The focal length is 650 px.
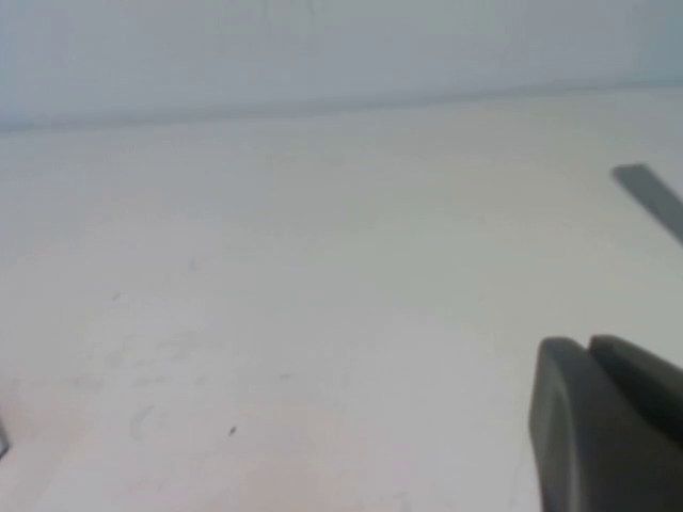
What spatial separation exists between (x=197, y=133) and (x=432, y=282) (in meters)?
0.393

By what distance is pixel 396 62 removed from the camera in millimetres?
708

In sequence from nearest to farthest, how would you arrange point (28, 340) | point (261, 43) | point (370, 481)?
point (370, 481)
point (28, 340)
point (261, 43)

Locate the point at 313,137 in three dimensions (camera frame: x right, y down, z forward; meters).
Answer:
(-0.028, -0.144, 0.700)

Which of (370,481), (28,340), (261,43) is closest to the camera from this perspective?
(370,481)

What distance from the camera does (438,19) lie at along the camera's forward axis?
0.682 meters

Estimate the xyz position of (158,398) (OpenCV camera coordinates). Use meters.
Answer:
(-0.109, 0.077, 0.391)

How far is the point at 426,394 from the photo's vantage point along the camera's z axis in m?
0.374

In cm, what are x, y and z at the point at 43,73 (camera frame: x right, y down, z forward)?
(-32.9, -21.9, 72.6)

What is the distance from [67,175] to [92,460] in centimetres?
40.2

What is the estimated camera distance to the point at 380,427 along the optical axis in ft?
1.174

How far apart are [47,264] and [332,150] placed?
29.1cm

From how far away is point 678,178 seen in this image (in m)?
0.552

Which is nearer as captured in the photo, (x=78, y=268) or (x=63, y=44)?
(x=78, y=268)

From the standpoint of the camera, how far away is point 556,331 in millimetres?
408

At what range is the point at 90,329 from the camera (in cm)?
45.6

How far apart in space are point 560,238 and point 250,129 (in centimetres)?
38.6

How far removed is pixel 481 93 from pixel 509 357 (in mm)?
425

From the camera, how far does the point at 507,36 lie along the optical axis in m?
0.695

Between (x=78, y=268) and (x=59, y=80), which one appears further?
(x=59, y=80)

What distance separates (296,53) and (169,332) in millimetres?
386

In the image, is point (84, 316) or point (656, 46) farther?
point (656, 46)

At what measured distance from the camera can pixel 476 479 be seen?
328mm
